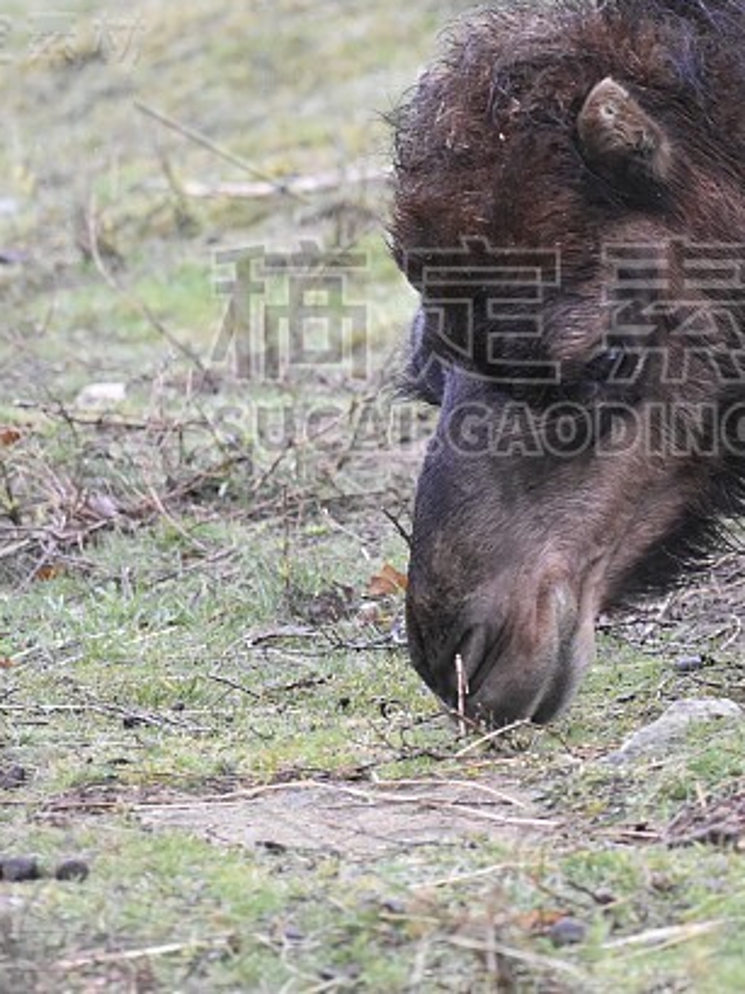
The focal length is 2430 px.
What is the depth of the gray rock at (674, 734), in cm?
478.7
